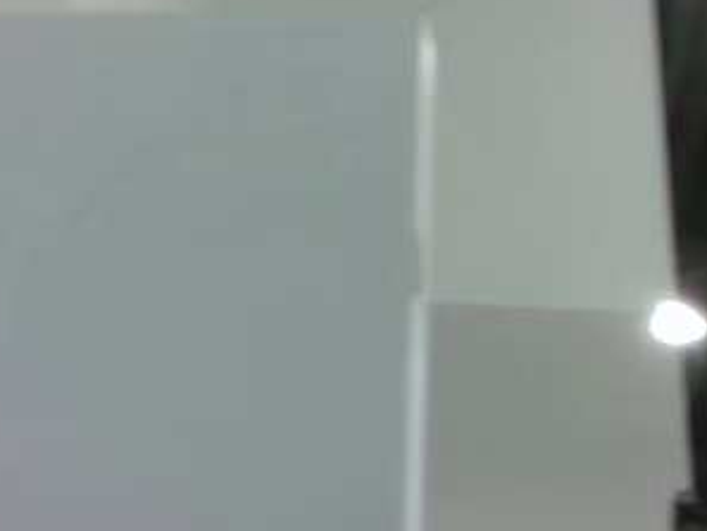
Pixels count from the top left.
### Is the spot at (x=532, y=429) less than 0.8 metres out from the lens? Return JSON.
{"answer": false}

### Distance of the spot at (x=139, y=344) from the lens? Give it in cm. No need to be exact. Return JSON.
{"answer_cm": 89}

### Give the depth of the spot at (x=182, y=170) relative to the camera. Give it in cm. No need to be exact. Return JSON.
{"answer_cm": 95}

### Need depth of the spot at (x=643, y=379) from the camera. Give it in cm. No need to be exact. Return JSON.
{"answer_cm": 189}

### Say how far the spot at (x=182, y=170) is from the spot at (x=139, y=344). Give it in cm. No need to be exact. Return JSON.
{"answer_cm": 13}

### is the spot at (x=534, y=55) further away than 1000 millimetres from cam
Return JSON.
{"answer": true}

